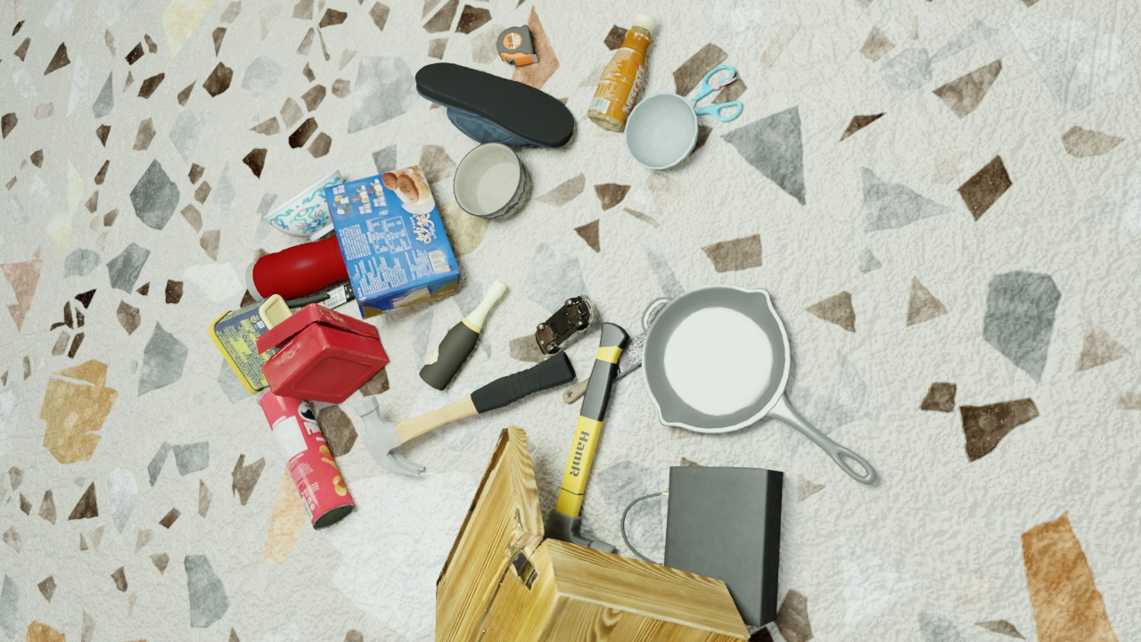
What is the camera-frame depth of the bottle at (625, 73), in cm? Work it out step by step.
Edge pixels: (650, 17), (602, 127)
Physical size across the line of sight ~ 17.3 cm
Size in the image = sqrt((650 - 602)**2 + (127 - 17)**2) = 120 px
Focal length ~ 820 px
Distance = focal length * physical size / size in the image = 820 * 17.3 / 120 = 118.2 cm
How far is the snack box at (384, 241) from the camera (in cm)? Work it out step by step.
Edge pixels: (376, 175), (413, 305)
Physical size across the line of sight ~ 20.5 cm
Size in the image = sqrt((413 - 376)**2 + (305 - 175)**2) = 135 px
Distance = focal length * physical size / size in the image = 820 * 20.5 / 135 = 124.5 cm
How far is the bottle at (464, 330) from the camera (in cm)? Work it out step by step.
Edge pixels: (502, 282), (429, 385)
Physical size across the line of sight ~ 18.7 cm
Size in the image = sqrt((502 - 429)**2 + (385 - 282)**2) = 126 px
Distance = focal length * physical size / size in the image = 820 * 18.7 / 126 = 121.7 cm
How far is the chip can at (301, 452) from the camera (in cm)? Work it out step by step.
Edge pixels: (270, 391), (330, 525)
Physical size across the line of sight ~ 23.0 cm
Size in the image = sqrt((330 - 270)**2 + (525 - 391)**2) = 147 px
Distance = focal length * physical size / size in the image = 820 * 23.0 / 147 = 128.3 cm
